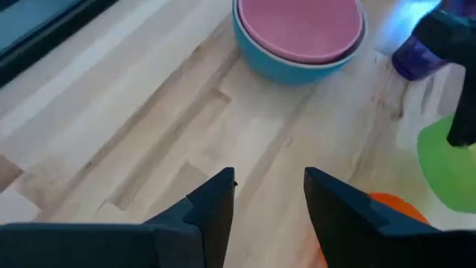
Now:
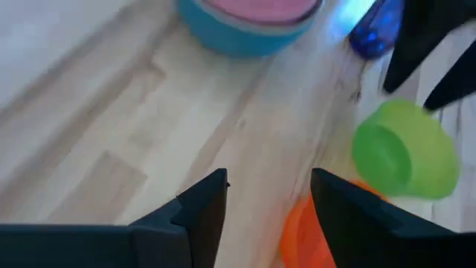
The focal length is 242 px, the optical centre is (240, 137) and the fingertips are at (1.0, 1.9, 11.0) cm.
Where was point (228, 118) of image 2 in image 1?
[279, 136]
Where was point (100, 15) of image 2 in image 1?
[181, 54]
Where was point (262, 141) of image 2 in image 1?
[307, 156]
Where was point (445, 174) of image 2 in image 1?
out of view
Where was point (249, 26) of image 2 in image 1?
[293, 63]
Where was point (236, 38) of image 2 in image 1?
[283, 71]
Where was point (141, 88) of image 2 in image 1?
[211, 111]
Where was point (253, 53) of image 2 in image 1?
[298, 82]
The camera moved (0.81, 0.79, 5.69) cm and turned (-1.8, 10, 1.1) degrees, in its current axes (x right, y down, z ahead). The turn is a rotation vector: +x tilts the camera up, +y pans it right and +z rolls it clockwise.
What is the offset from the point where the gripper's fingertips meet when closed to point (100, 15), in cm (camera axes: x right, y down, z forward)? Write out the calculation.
Match in image 1: (181, 54)
Lens distortion: small
Corrected for the turn = (181, 54) rotated by (1.8, -10, -1.1) degrees = (131, 42)
Shift in x = 131 - 100 = 31 px
Pixels from centre = 131 - 240 = -109 px
Depth = (focal length · move right - pixels from centre · move ahead) / shift = (242 · 0.81 - (-109) · 5.69) / 31 = (196.02 - (-620.21)) / 31 = 816.23 / 31 = 26.3 cm
Right of the camera ≈ -15.4 cm
Down from the camera ≈ -13.5 cm
Offset = (right, down, depth) - fingertips = (-15.4, -13.5, 26.3) - (1.0, 1.9, 11.0) = (-16.4, -15.4, 15.3) cm
Is that point where the fingertips would close? no
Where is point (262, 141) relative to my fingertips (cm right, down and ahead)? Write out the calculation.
Match in image 1: (307, 156)
Lens distortion: small
Corrected for the turn = (307, 156) rotated by (1.8, -10, -1.1) degrees = (263, 147)
Shift in y = 147 - 141 = 6 px, too small to triangulate
Depth by eye ≈ 26.2 cm
Right of the camera = (x - centre x) · depth / focal length = (262 - 240) · 26.2 / 242 = 2.4 cm
Down from the camera = (y - centre y) · depth / focal length = (141 - 137) · 26.2 / 242 = 0.4 cm
Offset = (right, down, depth) - fingertips = (2.4, 0.4, 26.2) - (1.0, 1.9, 11.0) = (1.4, -1.5, 15.2) cm
Is that point where the fingertips would close? no
